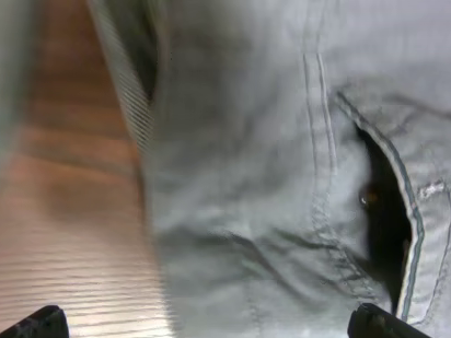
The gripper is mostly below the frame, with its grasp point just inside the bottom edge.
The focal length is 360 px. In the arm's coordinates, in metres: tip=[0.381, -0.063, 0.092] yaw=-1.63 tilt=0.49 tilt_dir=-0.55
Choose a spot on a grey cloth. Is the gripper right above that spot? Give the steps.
Grey cloth: pixel (324, 96)
Spot straight below the gripper: (161, 254)
Error right in the image ≈ 0.092 m
Error up in the image ≈ 0.089 m
Image right, in the arm's axes = (cos(yaw), sin(yaw)) = (cos(-1.63), sin(-1.63)) = (-0.059, -0.998)
Image up, in the arm's axes = (-sin(yaw), cos(yaw)) = (0.998, -0.059)
Move = error right × image right + error up × image up = 0.092 × (-0.059, -0.998) + 0.089 × (0.998, -0.059) = (0.083, -0.097) m
New position = tip + move = (0.381, -0.063) + (0.083, -0.097) = (0.464, -0.160) m
Distance to move = √(0.083² + (-0.097)²) = 0.128 m
Lined up (within 0.02 m)? 0.128 ≥ 0.02, so no
